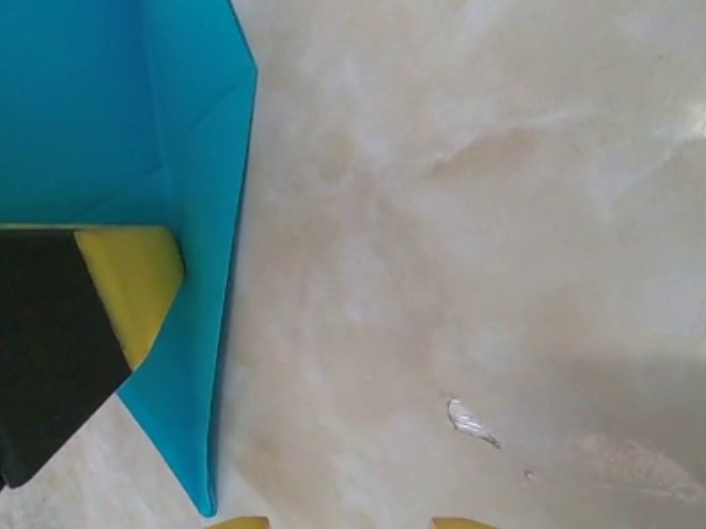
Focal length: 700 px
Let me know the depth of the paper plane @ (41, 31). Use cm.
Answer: 16cm
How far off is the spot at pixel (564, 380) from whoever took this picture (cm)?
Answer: 11cm
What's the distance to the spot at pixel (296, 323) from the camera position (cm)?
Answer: 16cm
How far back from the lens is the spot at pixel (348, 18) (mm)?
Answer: 127mm
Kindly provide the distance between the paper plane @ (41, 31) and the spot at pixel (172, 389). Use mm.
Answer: 99mm
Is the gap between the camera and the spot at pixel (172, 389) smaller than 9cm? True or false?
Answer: false
